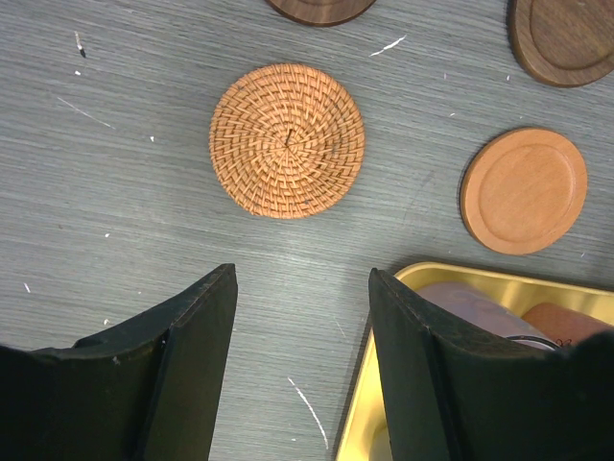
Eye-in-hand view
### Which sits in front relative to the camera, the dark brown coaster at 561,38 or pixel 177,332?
Pixel 177,332.

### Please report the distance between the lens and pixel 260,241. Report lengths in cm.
Roughly 26.1 centimetres.

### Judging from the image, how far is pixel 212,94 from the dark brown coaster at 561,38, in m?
Roughly 0.222 metres.

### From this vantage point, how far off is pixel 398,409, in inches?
Roughly 4.0 inches.

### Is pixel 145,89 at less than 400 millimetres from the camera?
Yes.

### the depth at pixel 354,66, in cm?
Roughly 23.5 centimetres.

